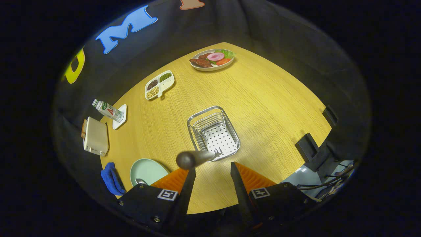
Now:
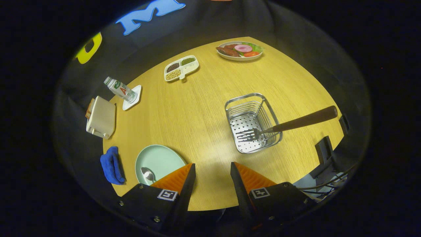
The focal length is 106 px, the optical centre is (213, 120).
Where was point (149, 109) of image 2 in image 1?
[135, 126]
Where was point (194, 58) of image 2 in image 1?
[171, 73]
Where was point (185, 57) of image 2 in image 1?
[163, 73]
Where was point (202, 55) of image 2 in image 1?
[178, 68]
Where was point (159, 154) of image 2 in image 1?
[147, 167]
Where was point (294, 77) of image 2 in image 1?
[267, 79]
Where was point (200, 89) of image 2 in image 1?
[176, 105]
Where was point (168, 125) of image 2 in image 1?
[152, 141]
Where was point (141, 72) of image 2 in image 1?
[126, 91]
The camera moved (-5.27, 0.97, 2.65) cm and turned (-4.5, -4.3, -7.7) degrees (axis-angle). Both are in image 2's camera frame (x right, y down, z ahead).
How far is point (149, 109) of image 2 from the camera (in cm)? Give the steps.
Match in image 1: (135, 126)
Lens distortion: too large to triangulate
Depth ~ 35.4 cm
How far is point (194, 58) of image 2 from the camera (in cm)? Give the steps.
Match in image 1: (171, 73)
Lens distortion: too large to triangulate
Depth ~ 42.3 cm
